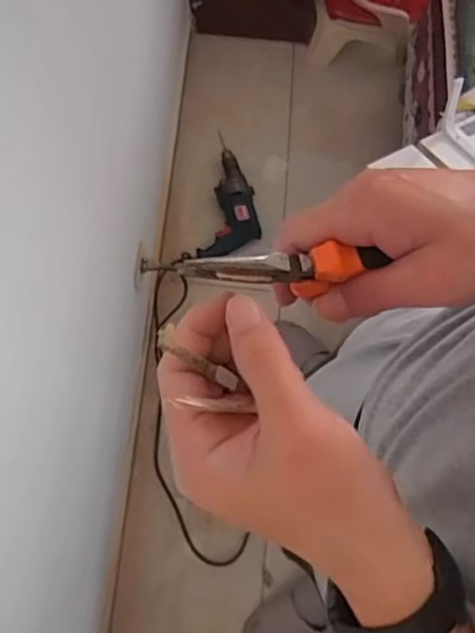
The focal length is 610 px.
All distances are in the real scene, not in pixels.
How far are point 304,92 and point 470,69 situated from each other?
58.0 centimetres

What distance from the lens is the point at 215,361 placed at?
31.4 cm

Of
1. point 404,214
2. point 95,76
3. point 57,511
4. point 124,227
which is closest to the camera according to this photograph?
point 404,214

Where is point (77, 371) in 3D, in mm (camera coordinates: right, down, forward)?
(-439, 138, 1730)

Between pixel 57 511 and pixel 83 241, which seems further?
pixel 83 241

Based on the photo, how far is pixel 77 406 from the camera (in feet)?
5.463

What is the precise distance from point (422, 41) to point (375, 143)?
1.259 feet

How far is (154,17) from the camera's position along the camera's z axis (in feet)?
5.248

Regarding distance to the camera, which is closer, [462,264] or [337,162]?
[462,264]

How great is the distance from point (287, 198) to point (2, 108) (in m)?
0.840

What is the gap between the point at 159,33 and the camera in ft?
5.347

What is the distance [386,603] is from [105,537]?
130.8 centimetres

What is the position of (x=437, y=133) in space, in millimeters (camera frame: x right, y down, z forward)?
(390, -359, 1154)

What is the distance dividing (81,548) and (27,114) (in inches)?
44.18

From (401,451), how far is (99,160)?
1.538 m

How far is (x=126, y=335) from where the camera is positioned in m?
1.835

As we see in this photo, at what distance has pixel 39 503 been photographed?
4.781ft

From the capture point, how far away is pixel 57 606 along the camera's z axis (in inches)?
53.79

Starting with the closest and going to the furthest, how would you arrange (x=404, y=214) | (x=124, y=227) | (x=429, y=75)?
(x=404, y=214) < (x=429, y=75) < (x=124, y=227)

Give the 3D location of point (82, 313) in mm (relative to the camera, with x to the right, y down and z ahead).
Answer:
(-458, -19, 1821)

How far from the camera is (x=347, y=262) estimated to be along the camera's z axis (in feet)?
1.039

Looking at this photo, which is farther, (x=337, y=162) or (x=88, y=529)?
(x=337, y=162)

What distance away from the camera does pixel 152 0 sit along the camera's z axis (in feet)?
5.144
